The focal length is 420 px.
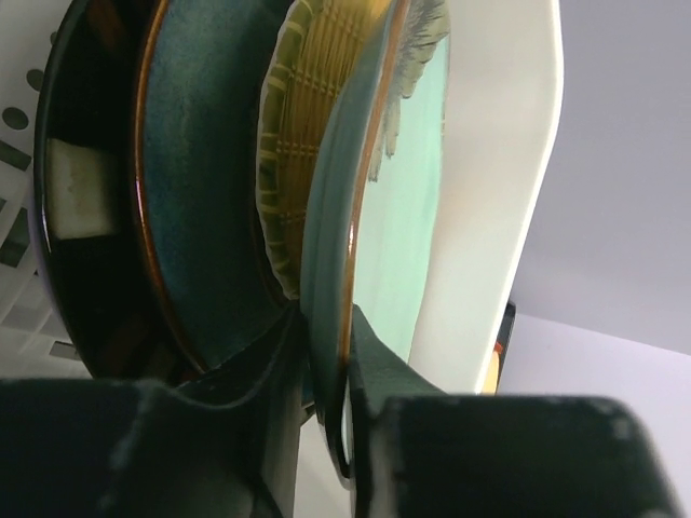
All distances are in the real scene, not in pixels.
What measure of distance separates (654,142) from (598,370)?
27.18 inches

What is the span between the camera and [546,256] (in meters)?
0.73

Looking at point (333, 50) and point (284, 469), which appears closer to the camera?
point (284, 469)

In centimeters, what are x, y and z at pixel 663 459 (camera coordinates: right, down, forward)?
(63.1, 39.0, 82.6)

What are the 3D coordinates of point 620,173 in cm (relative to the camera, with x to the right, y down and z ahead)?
(30.3, -9.7, 45.8)

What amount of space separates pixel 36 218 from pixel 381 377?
3.75 inches

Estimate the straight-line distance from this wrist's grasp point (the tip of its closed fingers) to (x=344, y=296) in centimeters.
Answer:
4.2

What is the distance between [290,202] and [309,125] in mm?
29

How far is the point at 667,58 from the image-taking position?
31.4cm

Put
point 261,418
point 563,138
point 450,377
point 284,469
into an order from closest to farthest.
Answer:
point 261,418 → point 284,469 → point 450,377 → point 563,138

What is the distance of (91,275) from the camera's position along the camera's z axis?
0.389 feet

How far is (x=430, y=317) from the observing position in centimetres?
27.4

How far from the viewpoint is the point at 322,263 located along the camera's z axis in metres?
0.11

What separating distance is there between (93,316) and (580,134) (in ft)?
1.51

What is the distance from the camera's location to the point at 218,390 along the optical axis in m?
0.07

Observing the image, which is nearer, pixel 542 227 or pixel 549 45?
pixel 549 45

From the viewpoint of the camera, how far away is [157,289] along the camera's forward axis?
0.13 m

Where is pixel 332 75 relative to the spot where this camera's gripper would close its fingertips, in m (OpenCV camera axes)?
(0.001, -0.087, 0.008)

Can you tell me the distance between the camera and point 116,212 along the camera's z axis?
122mm

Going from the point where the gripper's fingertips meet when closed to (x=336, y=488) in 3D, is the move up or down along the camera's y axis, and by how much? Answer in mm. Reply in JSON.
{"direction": "down", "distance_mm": 123}

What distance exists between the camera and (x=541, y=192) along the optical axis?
55.7cm

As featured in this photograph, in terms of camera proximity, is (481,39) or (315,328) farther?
(481,39)

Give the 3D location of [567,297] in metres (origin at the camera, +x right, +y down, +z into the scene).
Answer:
(0.452, 0.072, 0.850)

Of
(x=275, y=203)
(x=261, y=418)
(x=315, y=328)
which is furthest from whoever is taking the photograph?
(x=275, y=203)

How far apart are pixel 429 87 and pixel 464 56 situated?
0.310ft

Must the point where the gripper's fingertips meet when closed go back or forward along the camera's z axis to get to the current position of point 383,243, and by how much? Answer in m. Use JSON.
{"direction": "forward", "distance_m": 0.053}

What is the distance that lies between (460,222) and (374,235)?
0.389 feet
